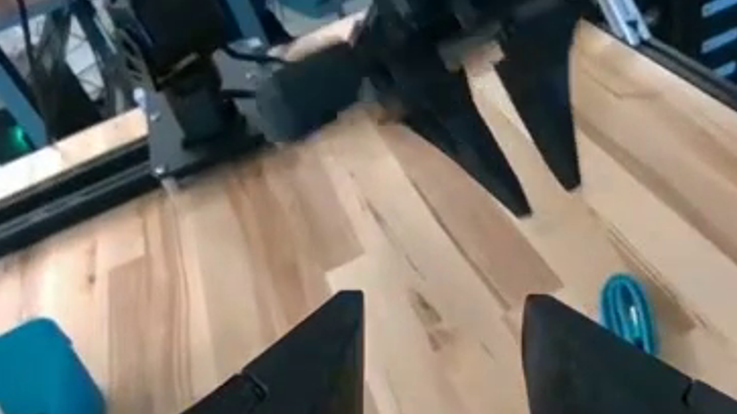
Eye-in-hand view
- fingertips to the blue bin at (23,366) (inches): 15.7
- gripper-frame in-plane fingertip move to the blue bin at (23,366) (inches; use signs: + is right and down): -9.7, 6.8
